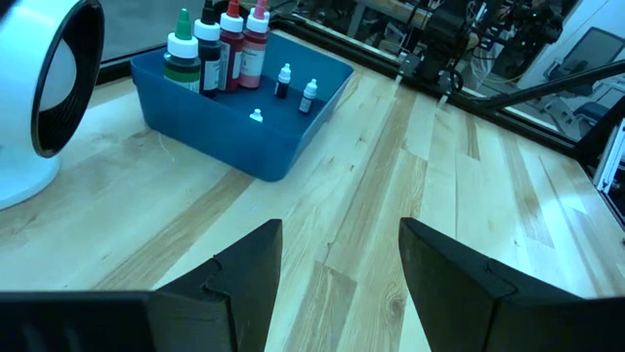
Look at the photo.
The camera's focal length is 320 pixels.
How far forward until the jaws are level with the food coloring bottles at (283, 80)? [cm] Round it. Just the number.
39
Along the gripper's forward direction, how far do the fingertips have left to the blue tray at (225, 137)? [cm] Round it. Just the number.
21
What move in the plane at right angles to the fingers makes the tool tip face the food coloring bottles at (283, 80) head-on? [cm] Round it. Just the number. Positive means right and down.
[-6, -3]
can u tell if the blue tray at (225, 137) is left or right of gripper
left
